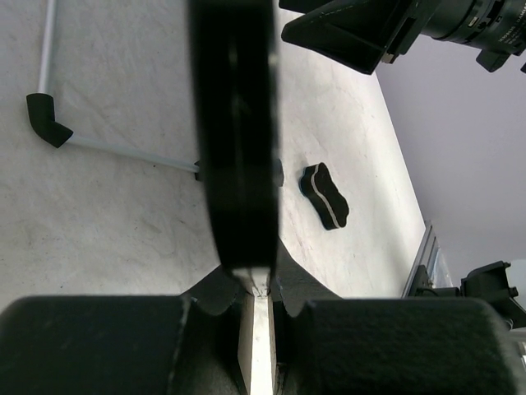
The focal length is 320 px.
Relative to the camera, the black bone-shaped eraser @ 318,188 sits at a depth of 33 cm.
